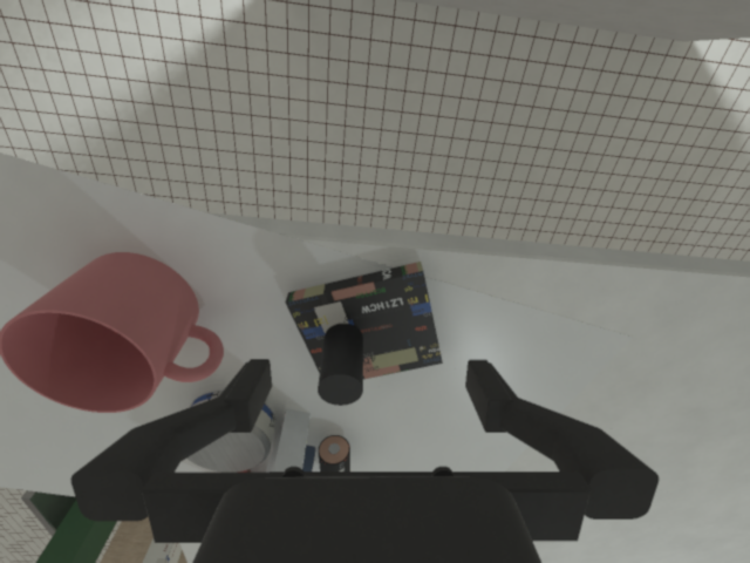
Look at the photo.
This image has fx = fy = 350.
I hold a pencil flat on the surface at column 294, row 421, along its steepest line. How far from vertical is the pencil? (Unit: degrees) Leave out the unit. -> 0
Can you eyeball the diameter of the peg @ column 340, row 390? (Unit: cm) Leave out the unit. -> 3
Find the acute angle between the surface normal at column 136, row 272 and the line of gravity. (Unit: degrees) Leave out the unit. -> 89
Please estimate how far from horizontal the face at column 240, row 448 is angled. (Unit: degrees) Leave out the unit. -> 0
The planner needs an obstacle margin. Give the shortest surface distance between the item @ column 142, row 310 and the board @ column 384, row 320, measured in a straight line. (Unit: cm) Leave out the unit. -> 6
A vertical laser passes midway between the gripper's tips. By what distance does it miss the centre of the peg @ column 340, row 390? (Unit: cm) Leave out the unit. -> 8
